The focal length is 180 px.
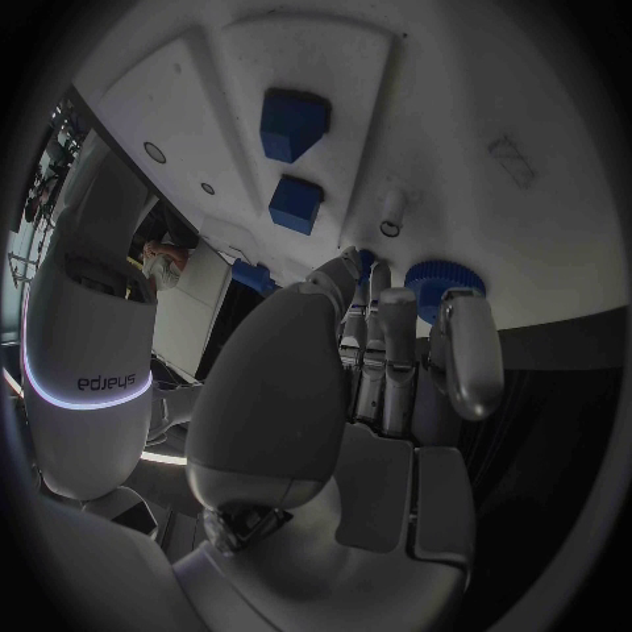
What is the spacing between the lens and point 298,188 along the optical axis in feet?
0.260

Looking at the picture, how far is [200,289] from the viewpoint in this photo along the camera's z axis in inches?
56.79

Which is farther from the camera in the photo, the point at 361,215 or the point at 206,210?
the point at 206,210

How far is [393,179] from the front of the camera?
67 millimetres

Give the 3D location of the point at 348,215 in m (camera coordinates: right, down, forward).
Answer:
(0.018, -0.050, 0.102)

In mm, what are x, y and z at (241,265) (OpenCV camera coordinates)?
(-125, -68, 272)

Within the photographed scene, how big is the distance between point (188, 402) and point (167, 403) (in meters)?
0.073

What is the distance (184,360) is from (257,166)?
1.844 meters

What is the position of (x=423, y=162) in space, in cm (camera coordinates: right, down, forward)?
(4.1, -4.8, 5.2)

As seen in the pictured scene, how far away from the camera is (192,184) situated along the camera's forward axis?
0.371 feet

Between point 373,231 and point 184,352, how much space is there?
72.86 inches

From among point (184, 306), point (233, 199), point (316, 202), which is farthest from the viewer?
point (184, 306)

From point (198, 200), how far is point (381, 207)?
0.166 m

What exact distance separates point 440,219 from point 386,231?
30 mm

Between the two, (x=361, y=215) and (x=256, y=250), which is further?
(x=256, y=250)

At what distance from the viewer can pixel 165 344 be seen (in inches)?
52.18

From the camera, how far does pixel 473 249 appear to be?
7.2cm

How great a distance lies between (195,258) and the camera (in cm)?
141.2

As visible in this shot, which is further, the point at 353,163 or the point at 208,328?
the point at 208,328

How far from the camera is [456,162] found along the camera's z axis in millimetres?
44

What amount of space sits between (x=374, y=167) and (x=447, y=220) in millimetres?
41

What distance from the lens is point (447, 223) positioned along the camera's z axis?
0.230 ft

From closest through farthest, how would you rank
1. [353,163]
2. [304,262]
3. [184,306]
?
[353,163]
[304,262]
[184,306]
